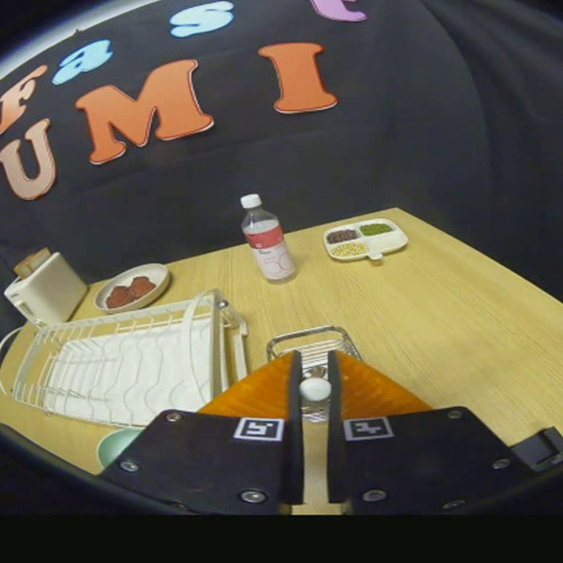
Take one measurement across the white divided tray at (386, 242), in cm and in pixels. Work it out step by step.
Real span ≈ 16.5 cm
Edges: (326, 248), (405, 234)
Apparent span = √((405 - 326)² + (248 - 234)²) = 80 px
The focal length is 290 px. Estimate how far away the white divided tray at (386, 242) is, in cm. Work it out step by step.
Distance = focal length × real span / apparent span = 290 × 16.5 / 80 = 59.8 cm
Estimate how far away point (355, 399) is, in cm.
9.2
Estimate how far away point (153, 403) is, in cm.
28.3
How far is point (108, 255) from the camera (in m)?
0.672
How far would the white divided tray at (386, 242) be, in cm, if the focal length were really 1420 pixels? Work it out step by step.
Distance = focal length × real span / apparent span = 1420 × 16.5 / 80 = 292.9 cm
